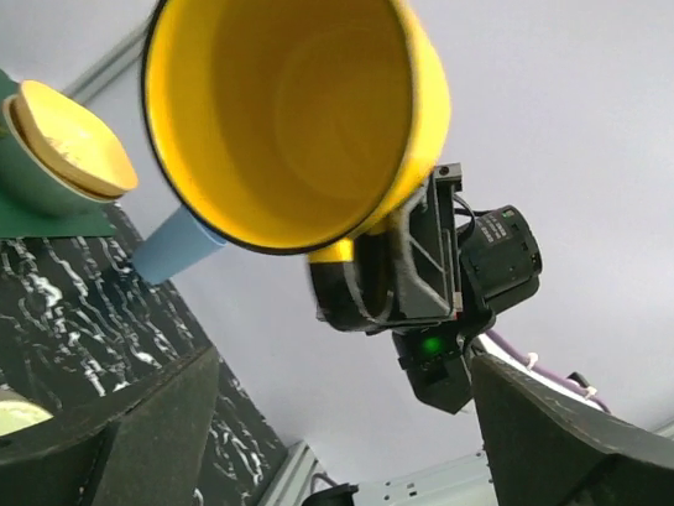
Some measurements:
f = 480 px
Input: Is the yellow mug at column 296, row 114 located on the left relative to the gripper in this image?
Output: yes
Input: Tell me whether the jaws would still fall short of the yellow mug at column 296, row 114 once pushed 9 inches along their axis.
Output: no
